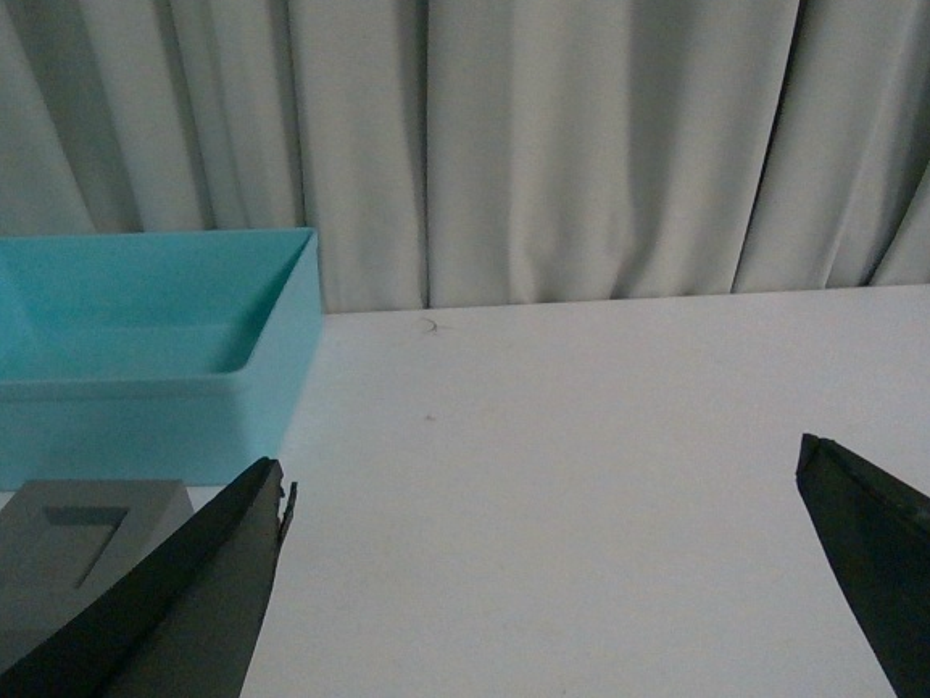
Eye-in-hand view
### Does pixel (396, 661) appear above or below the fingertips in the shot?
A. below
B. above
A.

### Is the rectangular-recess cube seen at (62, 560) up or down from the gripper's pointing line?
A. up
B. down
B.

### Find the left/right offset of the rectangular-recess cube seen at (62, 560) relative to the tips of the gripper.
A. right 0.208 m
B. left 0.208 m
B.

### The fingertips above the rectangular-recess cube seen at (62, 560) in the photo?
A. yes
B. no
A.

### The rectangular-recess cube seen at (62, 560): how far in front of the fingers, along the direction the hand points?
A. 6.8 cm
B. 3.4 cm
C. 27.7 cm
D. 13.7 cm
D.

